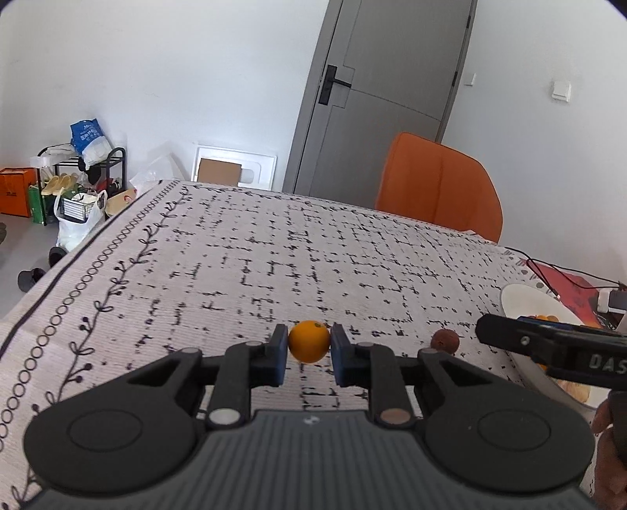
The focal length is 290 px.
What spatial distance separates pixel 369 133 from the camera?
1544 millimetres

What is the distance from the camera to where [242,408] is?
0.063m

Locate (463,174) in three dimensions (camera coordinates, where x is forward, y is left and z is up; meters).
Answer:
(0.789, -0.471, 0.271)

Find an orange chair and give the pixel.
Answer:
(439,189)

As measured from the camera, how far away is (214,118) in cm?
141.1

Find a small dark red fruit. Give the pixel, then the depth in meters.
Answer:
(444, 339), 0.219 meters

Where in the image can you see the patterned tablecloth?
[274, 267]

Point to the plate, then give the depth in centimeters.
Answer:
(521, 297), 29.5 centimeters

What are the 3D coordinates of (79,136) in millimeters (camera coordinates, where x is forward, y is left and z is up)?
(1115, 1282, 693)

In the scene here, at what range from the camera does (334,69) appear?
1.330 metres

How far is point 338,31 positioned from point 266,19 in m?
0.396

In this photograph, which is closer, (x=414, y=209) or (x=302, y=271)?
(x=302, y=271)

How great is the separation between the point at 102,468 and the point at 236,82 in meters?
1.674

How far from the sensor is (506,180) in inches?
42.08

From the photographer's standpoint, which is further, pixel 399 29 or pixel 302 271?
pixel 399 29

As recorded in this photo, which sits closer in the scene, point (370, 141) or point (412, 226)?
point (412, 226)

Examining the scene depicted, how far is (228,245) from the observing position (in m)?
0.293

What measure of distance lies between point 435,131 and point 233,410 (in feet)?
6.226

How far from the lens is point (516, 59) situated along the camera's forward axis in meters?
0.890

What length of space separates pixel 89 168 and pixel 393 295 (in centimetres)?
179.8

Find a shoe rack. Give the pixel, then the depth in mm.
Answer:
(79,184), 1204 mm

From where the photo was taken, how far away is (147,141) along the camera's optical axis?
1411 mm
